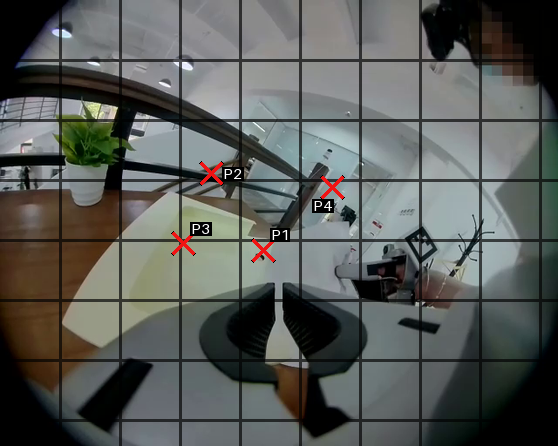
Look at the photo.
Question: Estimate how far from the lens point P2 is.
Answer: 77.8 in

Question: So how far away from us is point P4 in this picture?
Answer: 127.6 in

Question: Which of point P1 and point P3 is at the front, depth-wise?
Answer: point P3

